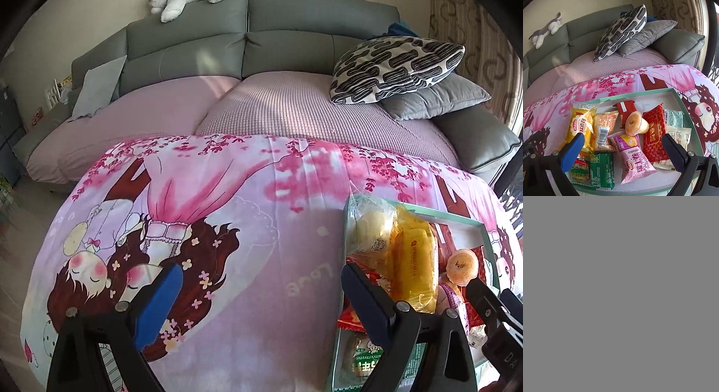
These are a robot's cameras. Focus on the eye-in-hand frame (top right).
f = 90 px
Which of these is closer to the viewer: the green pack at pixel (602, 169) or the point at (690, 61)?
The green pack at pixel (602, 169).

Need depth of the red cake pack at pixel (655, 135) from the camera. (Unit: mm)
152 mm.

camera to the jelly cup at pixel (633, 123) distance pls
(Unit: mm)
166 mm.

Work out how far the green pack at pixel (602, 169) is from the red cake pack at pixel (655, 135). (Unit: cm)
11.7 cm.

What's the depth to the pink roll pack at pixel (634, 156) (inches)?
5.0 in.

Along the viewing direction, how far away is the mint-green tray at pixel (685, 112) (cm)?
18.2 cm.

